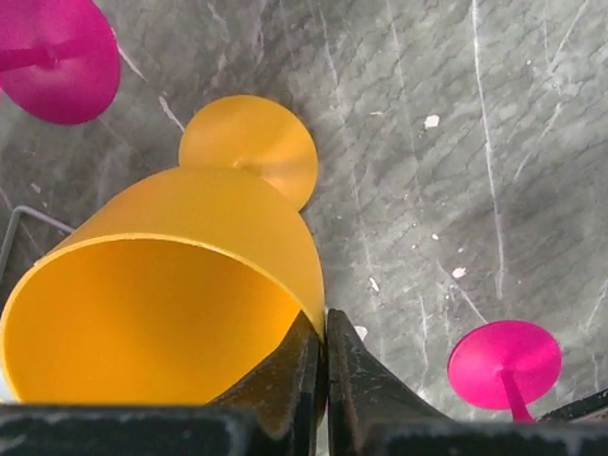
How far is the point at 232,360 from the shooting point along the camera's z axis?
181mm

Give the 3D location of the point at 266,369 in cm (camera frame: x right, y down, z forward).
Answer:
(-0.7, 2.7, 9.4)

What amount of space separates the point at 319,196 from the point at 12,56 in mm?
184

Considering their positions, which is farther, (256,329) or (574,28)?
(574,28)

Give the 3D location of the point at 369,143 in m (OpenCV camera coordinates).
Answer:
(0.036, -0.046, 0.276)

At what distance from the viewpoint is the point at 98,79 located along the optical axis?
0.279 metres

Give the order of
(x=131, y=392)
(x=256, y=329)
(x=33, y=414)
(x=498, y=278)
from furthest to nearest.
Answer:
(x=498, y=278) → (x=256, y=329) → (x=131, y=392) → (x=33, y=414)

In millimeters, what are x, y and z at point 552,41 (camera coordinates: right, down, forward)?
(124, -93, 245)

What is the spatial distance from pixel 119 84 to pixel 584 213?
0.889 feet

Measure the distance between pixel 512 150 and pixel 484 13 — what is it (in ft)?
0.236

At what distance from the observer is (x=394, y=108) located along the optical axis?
0.876ft

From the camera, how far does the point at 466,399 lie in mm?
336

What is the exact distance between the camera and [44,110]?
0.290 metres

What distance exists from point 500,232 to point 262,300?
0.166 meters

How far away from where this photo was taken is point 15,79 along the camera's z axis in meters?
0.285

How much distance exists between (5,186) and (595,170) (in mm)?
347

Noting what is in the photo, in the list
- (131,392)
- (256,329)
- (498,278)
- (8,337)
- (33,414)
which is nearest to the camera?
(33,414)

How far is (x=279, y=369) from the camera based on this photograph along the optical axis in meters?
0.094

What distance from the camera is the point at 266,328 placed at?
183 mm

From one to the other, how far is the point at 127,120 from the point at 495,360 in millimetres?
271

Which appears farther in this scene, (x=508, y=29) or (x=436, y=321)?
(x=436, y=321)

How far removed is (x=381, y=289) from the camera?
31.1cm

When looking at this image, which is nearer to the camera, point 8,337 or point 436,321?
point 8,337
